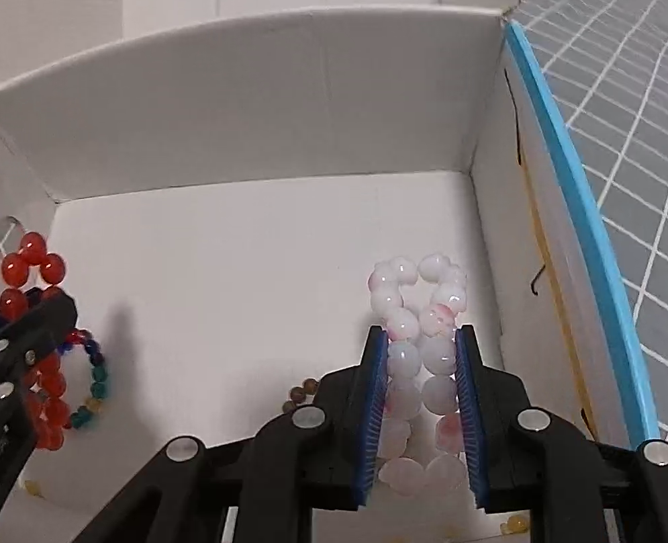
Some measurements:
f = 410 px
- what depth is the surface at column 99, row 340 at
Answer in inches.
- ~9.2 inches
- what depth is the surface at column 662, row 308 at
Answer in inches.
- ~7.7 inches
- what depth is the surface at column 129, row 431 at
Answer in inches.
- ~8.2 inches
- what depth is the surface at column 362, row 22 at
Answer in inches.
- ~6.4 inches
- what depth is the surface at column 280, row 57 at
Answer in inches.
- ~7.2 inches
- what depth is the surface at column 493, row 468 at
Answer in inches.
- ~2.6 inches
